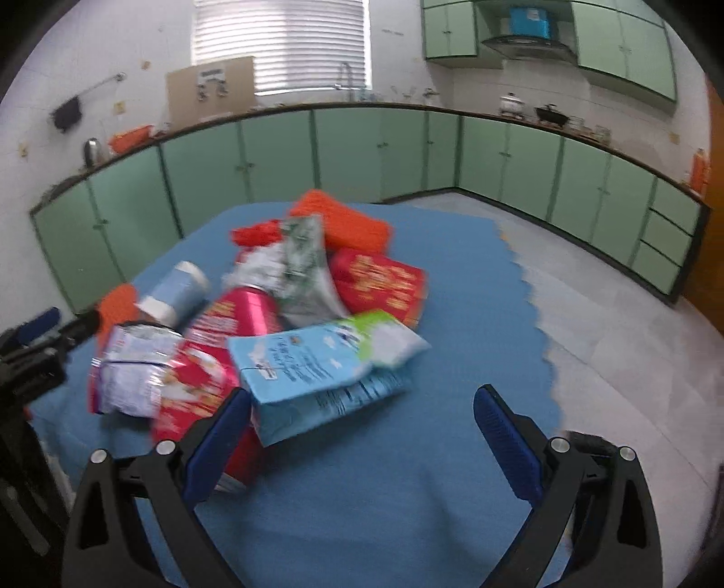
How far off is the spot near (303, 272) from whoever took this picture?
About 22.5 cm.

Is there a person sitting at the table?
No, nobody is visible there.

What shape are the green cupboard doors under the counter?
Rectangular

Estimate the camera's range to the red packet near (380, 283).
About 23.7 cm.

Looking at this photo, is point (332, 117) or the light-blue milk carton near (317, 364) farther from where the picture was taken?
Point (332, 117).

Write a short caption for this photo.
Groceries piled on a kitchen table

